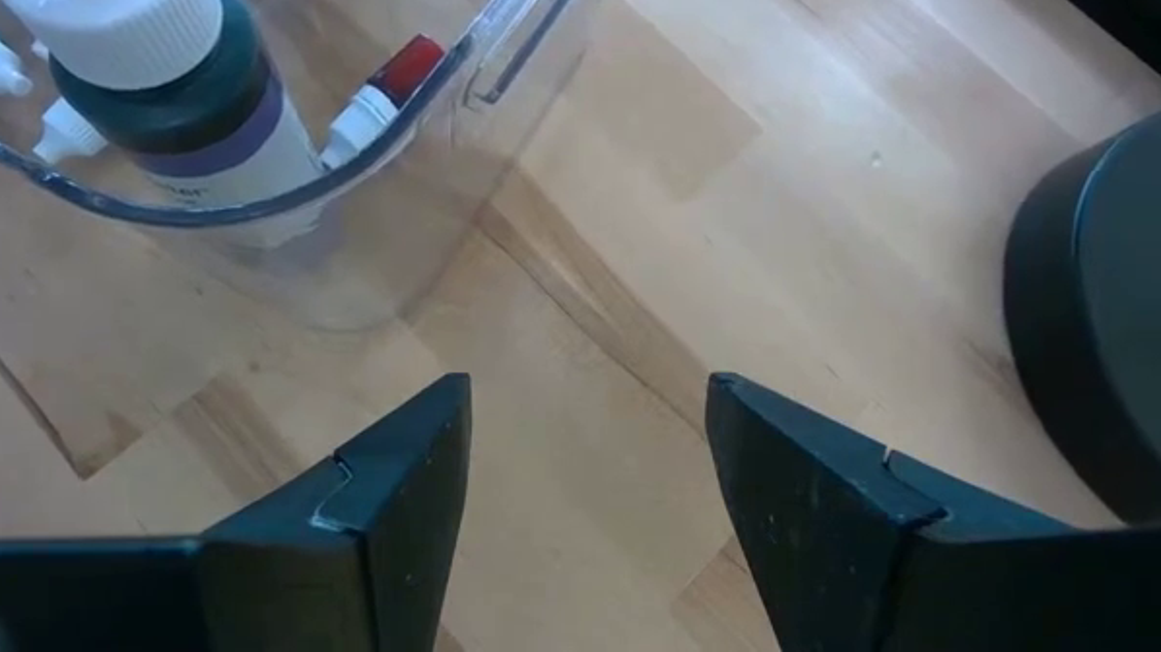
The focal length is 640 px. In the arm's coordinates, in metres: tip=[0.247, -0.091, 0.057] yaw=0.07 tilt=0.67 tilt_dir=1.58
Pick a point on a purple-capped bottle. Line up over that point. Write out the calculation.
Purple-capped bottle: at (156, 51)
Spot straight below the gripper: (569, 446)
Error right in the picture ~ -0.068 m
Error up in the picture ~ 0.045 m
Picture right, in the arm's axes = (cos(yaw), sin(yaw)) = (cos(0.07), sin(0.07)) = (0.998, 0.070)
Picture up, in the arm's axes = (-sin(yaw), cos(yaw)) = (-0.070, 0.998)
Move = error right * picture right + error up * picture up = -0.068 * (0.998, 0.070) + 0.045 * (-0.070, 0.998) = (-0.071, 0.040) m
Goal = tip + move = (0.247, -0.091) + (-0.071, 0.040) = (0.176, -0.051) m
Distance to move = sqrt((-0.071)**2 + 0.040**2) = 0.081 m
Lined up before moving (within 0.02 m)? 0.081 >= 0.02, so no
